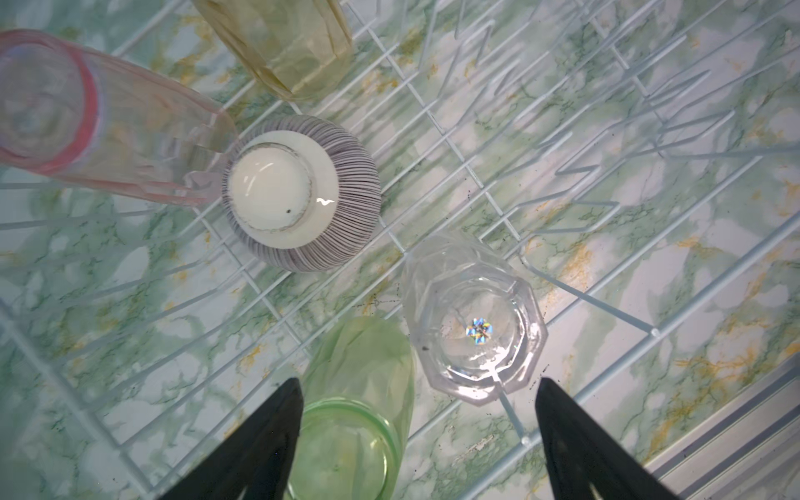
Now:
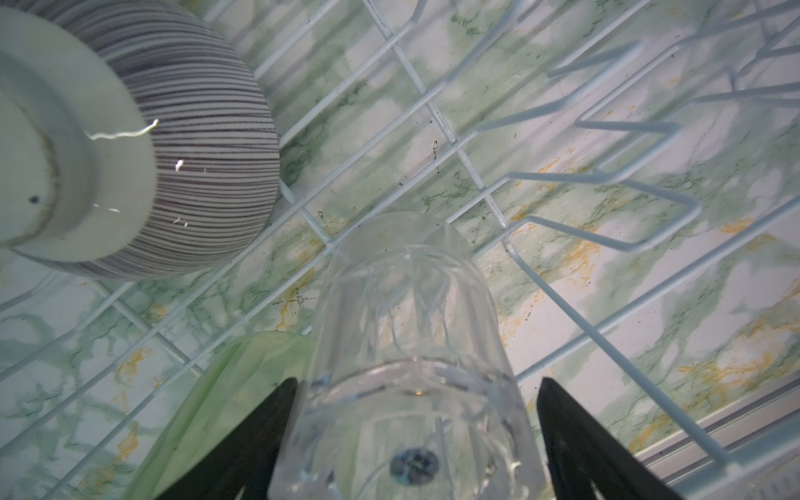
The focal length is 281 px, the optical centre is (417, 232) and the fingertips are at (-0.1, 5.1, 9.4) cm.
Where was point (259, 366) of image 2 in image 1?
[356, 339]
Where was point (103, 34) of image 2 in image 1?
[322, 139]
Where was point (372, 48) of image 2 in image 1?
[432, 139]
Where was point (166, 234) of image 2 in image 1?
[333, 234]
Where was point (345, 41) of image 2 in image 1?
[414, 136]
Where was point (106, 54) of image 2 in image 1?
[324, 148]
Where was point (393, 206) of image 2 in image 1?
[442, 233]
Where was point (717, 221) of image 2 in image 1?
[672, 239]
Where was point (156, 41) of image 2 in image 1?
[340, 141]
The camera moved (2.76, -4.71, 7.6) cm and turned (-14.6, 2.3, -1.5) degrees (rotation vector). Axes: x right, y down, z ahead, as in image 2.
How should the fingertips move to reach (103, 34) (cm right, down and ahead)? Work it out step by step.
Same point in image 1: (322, 139)
Lens distortion: small
Corrected for the turn = (322, 139) rotated by (14.6, -2.3, 1.5) degrees = (299, 45)
Disparity in x = 299 − 103 = 196 px
Pixels from centre = 299 − 417 = -118 px
Depth = (focal length × move right − pixels from centre × move ahead) ÷ disparity = (281 × 2.76 − (-118) × 7.6) ÷ 196 = (775.56 − (-896.8)) ÷ 196 = 1672.36 ÷ 196 = 8.5 cm
Right of the camera ≈ -9.6 cm
Down from the camera ≈ -5.6 cm
From the fingertips = (right, down, depth) − fingertips = (-9.6, -5.6, 8.5) − (-0.1, 5.1, 9.4) = (-9.5, -10.7, -0.9) cm
Between the fingers? no
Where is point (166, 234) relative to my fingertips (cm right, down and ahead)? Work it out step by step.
Same point in image 1: (333, 234)
Lens distortion: small
Corrected for the turn = (333, 234) rotated by (14.6, -2.3, 1.5) degrees = (318, 158)
Disparity in x = 318 − 166 = 152 px
Pixels from centre = 318 − 417 = -99 px
Depth = (focal length × move right − pixels from centre × move ahead) ÷ disparity = (281 × 2.76 − (-99) × 7.6) ÷ 152 = (775.56 − (-752.4)) ÷ 152 = 1527.96 ÷ 152 = 10.1 cm
Right of the camera = (x − centre x) × depth ÷ focal length = (166 − 417) × 10.1 ÷ 281 = -9.0 cm
Down from the camera = (y − centre y) × depth ÷ focal length = (234 − 232) × 10.1 ÷ 281 = 0.1 cm
From the fingertips = (right, down, depth) − fingertips = (-9.0, 0.1, 10.1) − (-0.1, 5.1, 9.4) = (-8.9, -5.0, 0.7) cm
Between the fingers? no
